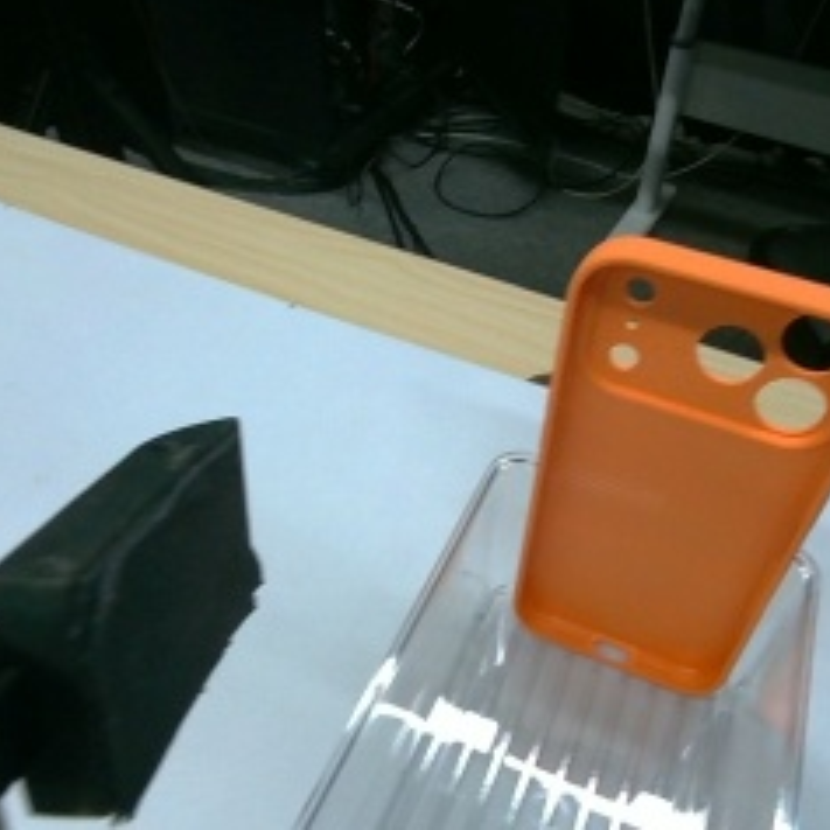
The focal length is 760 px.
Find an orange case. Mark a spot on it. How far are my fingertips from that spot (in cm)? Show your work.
Where the fingertips would meet: pixel (552, 452), depth ≈ 11.2 cm
Orange case: pixel (681, 478), depth ≈ 21.0 cm
Ahead = object depth − fingertip depth = 21.0 − 11.2 = 9.8 cm
Right of the fingertips ≈ 4.3 cm
Down from the fingertips ≈ 1.3 cm
Total distance = √(ahead² + right² + down²) = √(9.8² + 4.3² + 1.3²) = 10.8 cm
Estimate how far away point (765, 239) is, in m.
0.906
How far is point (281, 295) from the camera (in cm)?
43.6
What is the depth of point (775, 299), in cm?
16.5
